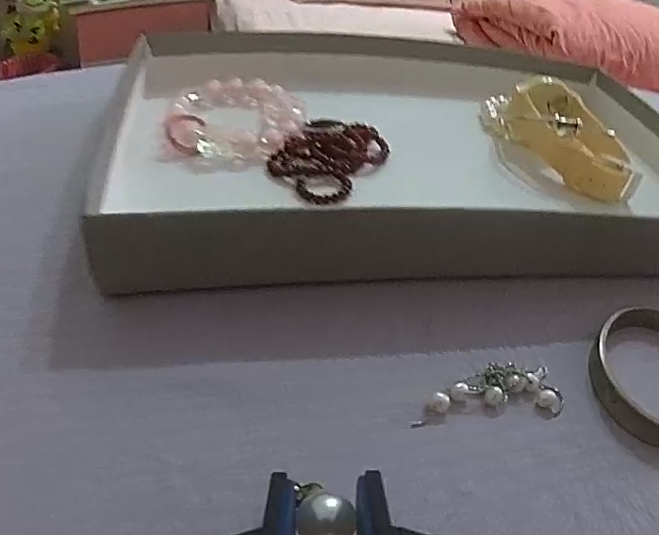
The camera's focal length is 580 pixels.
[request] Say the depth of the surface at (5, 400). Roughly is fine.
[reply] Roughly 16 centimetres from the viewpoint.
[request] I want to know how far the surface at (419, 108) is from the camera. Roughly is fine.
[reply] Roughly 35 centimetres.
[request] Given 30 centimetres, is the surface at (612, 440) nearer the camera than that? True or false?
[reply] true
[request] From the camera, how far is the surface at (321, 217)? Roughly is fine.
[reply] It's roughly 19 centimetres from the lens.
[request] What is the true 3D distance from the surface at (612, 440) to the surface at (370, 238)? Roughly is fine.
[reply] It's about 11 centimetres.
